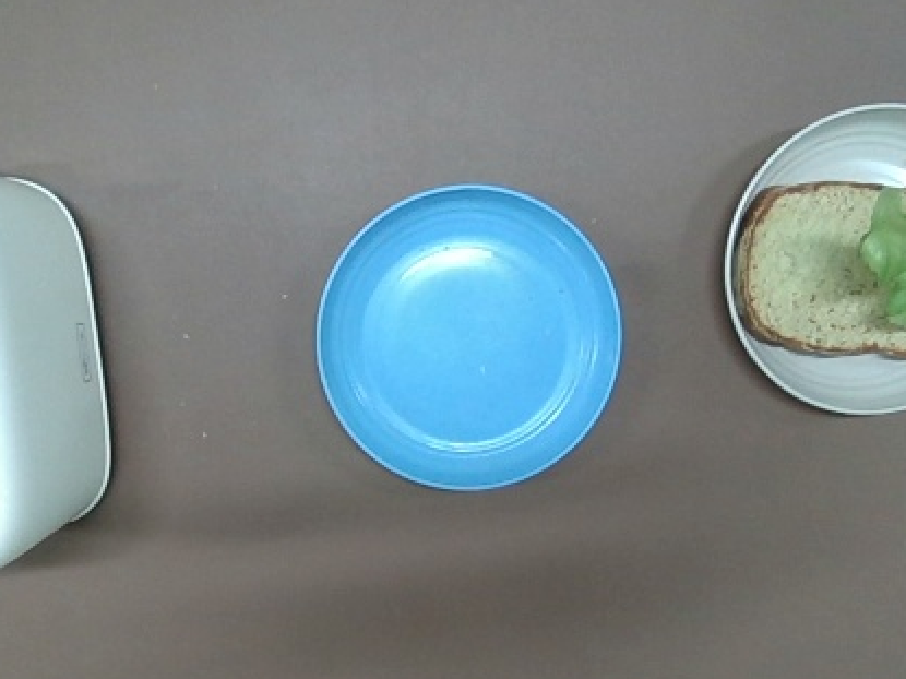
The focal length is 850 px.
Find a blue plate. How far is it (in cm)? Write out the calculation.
Position in the image: (468, 322)
Edge pixels: (360, 445), (576, 229)
Size in the image = √((576 - 360)² + (445 - 229)²) = 305 px
Physical size ≈ 19.9 cm
Depth = focal length × physical size / size in the image = 850 × 19.9 / 305 = 55.5 cm
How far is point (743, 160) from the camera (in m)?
0.558
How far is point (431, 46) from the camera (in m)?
0.549
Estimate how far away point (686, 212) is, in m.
0.563
